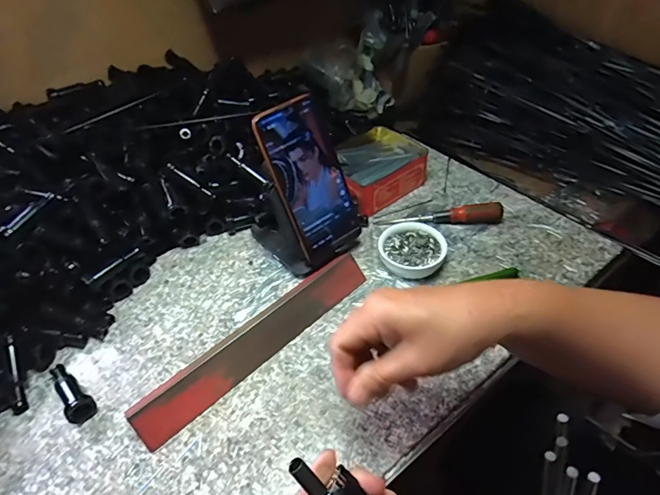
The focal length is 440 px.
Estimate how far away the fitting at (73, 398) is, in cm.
39.5
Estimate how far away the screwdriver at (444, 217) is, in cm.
53.0
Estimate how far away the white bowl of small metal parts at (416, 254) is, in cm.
48.5
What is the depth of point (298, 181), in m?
0.453
